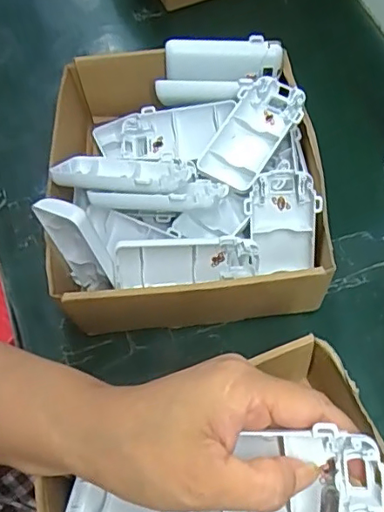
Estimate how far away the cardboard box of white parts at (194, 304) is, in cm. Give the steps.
Opposite edges: (44, 245), (333, 245)
Actual size ≈ 21.8 cm
Apparent size = 333 − 44 = 289 px
Focal length ≈ 540 px
Distance from the camera = focal length × actual size / apparent size = 540 × 21.8 / 289 = 40.7 cm
